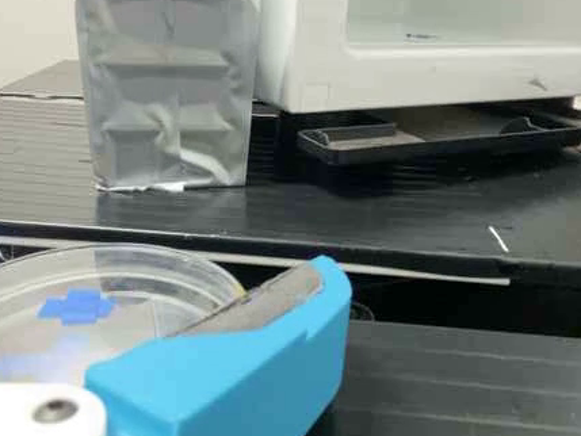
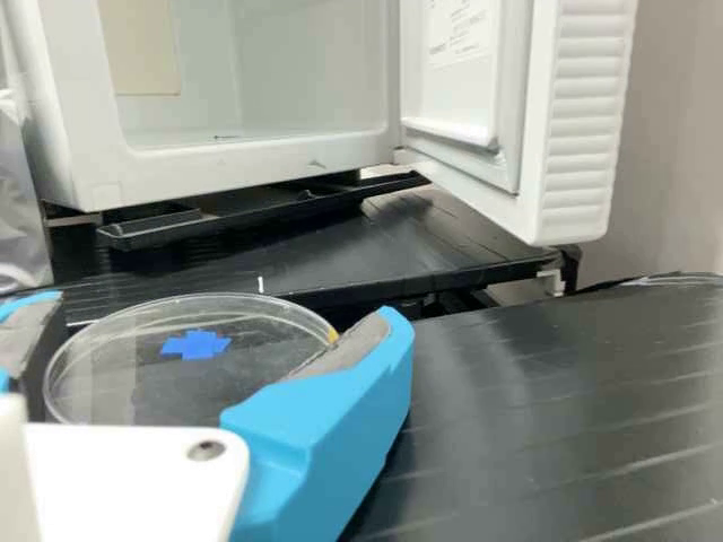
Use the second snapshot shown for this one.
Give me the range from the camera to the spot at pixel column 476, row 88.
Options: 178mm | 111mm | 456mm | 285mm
285mm
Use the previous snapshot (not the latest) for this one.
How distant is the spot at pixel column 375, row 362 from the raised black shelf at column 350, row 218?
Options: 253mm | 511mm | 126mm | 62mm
126mm
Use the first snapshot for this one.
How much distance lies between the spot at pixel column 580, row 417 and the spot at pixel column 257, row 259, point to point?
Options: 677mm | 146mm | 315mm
146mm
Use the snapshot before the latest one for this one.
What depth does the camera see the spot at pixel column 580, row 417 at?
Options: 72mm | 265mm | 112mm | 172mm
172mm
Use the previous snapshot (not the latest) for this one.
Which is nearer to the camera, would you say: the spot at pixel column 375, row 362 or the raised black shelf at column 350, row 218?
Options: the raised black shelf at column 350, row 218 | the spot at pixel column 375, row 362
the spot at pixel column 375, row 362
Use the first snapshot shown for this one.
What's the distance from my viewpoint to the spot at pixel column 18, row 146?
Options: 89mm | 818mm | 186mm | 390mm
390mm
